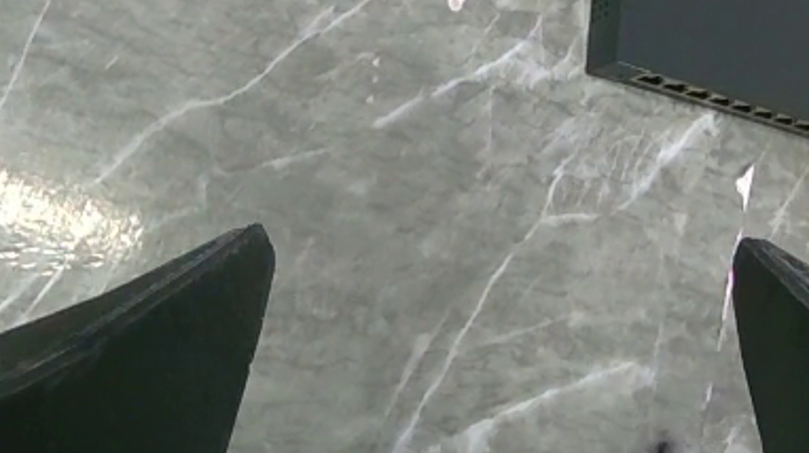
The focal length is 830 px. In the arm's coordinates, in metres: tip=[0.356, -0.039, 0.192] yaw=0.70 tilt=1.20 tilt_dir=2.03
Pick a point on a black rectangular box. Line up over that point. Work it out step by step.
Black rectangular box: pixel (718, 11)
Where the gripper would land: (260, 306)
Offset right in the image ≈ 0.197 m
Offset up in the image ≈ 0.147 m
Image right, in the arm's axes = (cos(yaw), sin(yaw)) = (cos(0.70), sin(0.70)) = (0.765, 0.644)
Image up, in the arm's axes = (-sin(yaw), cos(yaw)) = (-0.644, 0.765)
Move = offset right · image right + offset up · image up = 0.197 · (0.765, 0.644) + 0.147 · (-0.644, 0.765) = (0.056, 0.239) m
Goal = tip + move = (0.356, -0.039) + (0.056, 0.239) = (0.412, 0.200) m
Length of the move = √(0.056² + 0.239²) = 0.245 m
Lined up before the move (within 0.02 m)? 0.245 ≥ 0.02, so no
